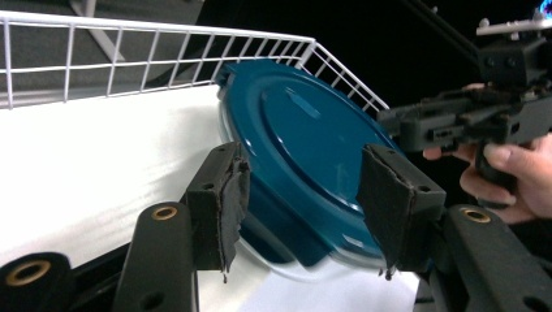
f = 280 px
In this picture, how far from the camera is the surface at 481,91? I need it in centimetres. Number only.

24.4

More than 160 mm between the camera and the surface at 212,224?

no

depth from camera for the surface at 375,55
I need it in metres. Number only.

1.124

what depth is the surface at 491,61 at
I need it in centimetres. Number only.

23.4

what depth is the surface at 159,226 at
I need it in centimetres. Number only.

6.3

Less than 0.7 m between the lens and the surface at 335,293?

yes

